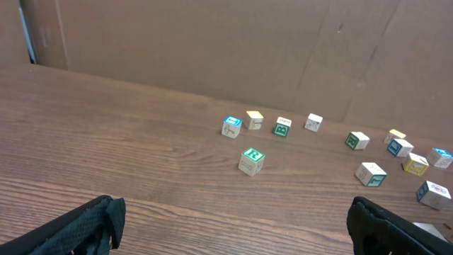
> To close the horizontal gap between the pale cube at pixel (433, 194) and the gripper by moving only the gripper, should it be shifted left or right?
right
> If the blue-lettered cube at pixel (231, 122) tows the pale cube at pixel (433, 194) behind it, which way is the pair heading in the image, left or right?
left
